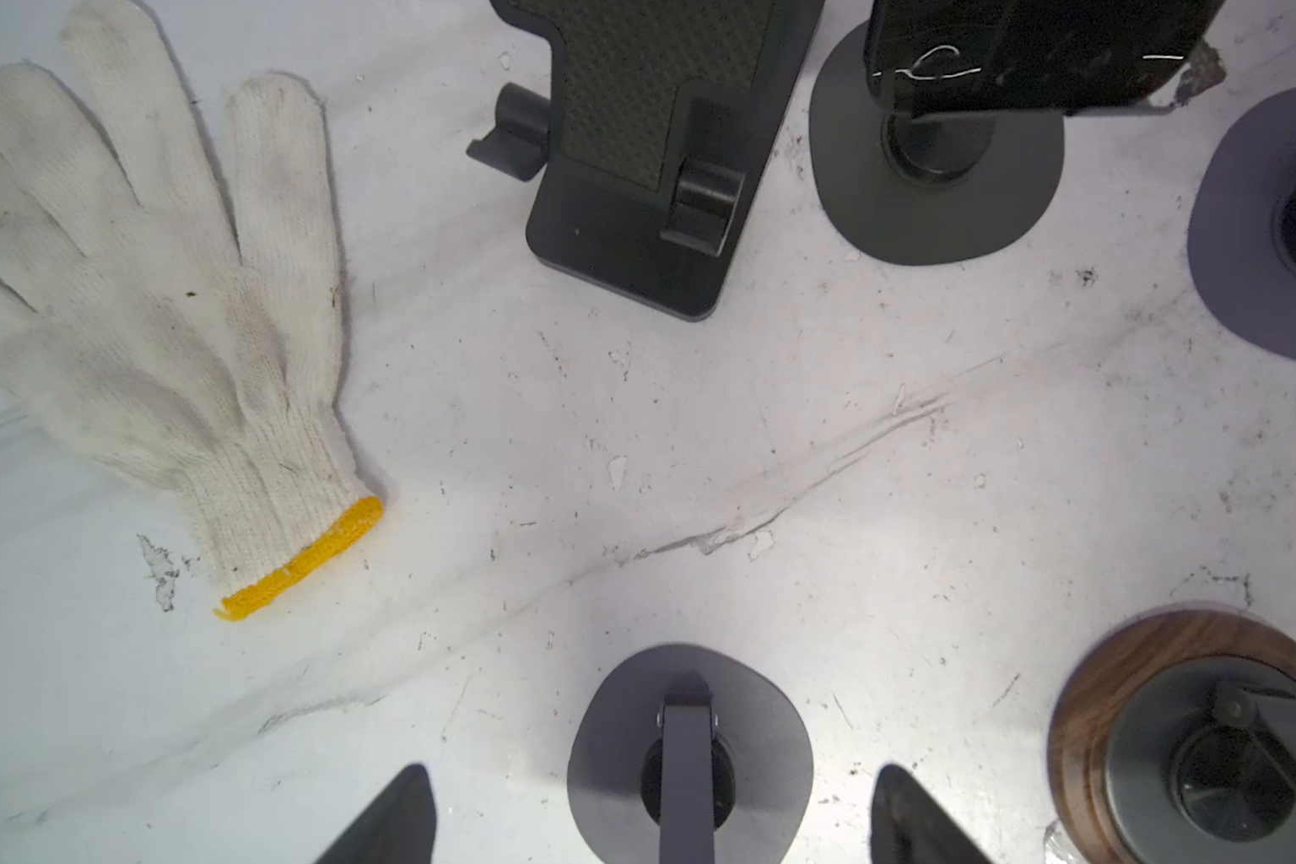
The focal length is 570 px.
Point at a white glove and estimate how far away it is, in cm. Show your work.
Location: (159, 328)
Edge pixels: (50, 432), (326, 153)
Apparent size = sqrt((326 - 50)^2 + (432 - 153)^2) = 392 px
True size ≈ 13.6 cm
Distance from the camera = focal length * true size / apparent size = 570 * 13.6 / 392 = 19.8 cm
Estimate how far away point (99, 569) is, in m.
0.214
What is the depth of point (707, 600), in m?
0.199
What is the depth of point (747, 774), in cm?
19.8
